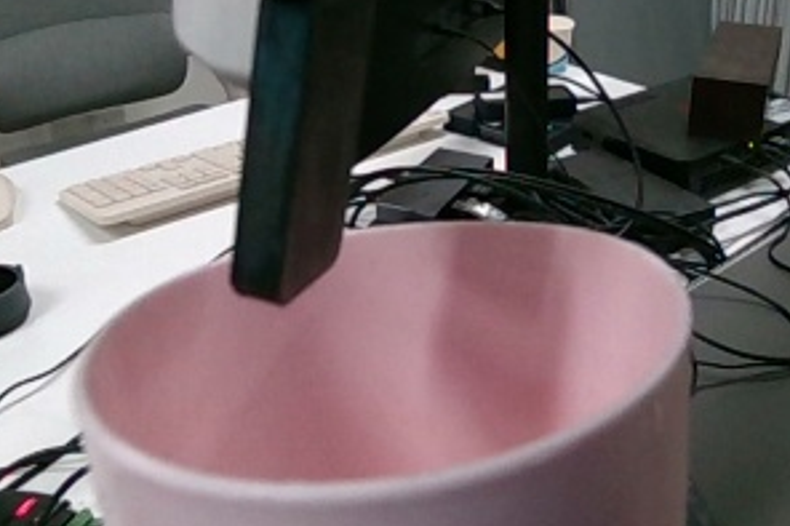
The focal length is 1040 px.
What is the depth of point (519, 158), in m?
1.00
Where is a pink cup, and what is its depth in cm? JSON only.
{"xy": [390, 492], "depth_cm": 8.5}
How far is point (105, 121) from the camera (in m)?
2.17
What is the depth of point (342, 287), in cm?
15.1
